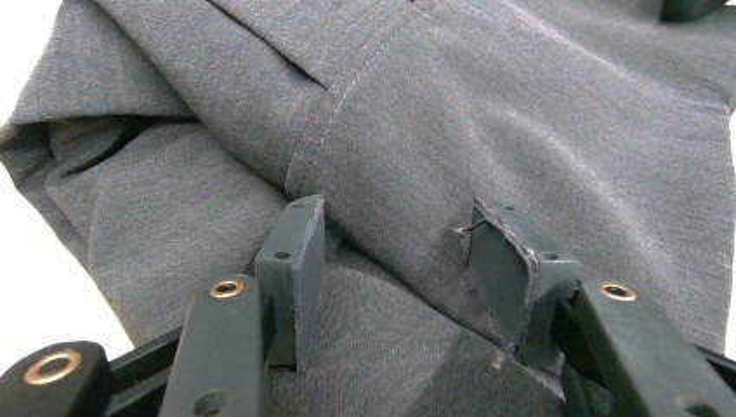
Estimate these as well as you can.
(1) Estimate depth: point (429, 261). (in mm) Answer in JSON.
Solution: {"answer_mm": 111}
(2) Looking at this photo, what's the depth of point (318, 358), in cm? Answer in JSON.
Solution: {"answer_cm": 9.1}
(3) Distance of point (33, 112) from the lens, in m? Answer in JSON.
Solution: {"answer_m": 0.099}
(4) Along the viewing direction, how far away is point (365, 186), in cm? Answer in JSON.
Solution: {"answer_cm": 10.8}
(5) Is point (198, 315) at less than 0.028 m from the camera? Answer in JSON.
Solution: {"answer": false}
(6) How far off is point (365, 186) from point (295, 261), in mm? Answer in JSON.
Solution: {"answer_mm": 40}
